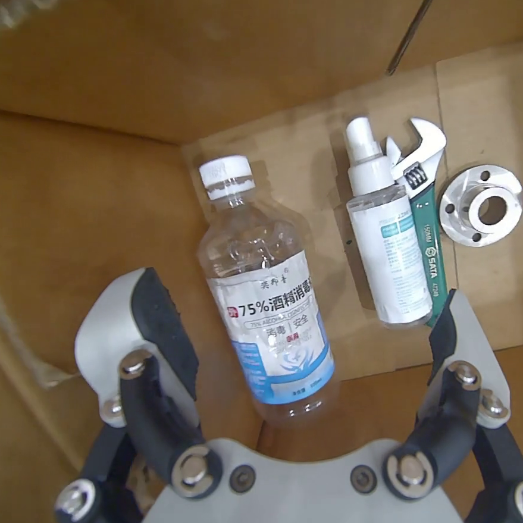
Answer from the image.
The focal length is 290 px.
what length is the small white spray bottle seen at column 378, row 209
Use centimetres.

It measures roughly 15.5 centimetres.

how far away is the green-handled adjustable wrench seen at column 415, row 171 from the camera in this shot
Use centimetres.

It's roughly 20.1 centimetres from the lens.

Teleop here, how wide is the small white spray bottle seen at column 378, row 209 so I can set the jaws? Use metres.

About 0.042 metres, judging by the image.

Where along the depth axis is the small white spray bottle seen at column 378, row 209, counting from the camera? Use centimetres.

Maybe 19.7 centimetres.

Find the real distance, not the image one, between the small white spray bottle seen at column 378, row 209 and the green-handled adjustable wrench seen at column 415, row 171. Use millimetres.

Somewhere around 40 millimetres.

